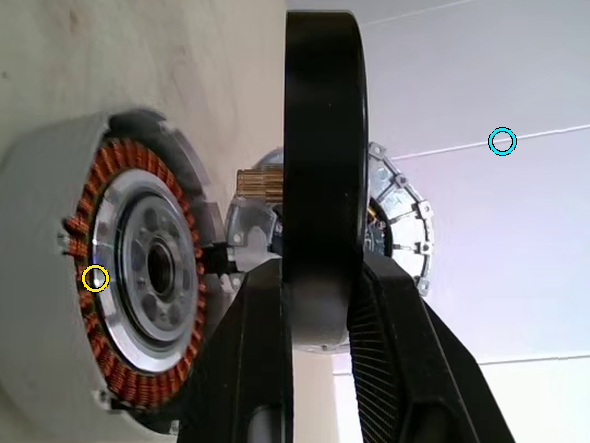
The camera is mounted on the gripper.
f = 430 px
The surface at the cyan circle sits 27.2 in from the camera.
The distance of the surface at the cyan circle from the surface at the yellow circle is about 27.9 in.
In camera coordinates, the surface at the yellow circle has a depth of 4.1 in.
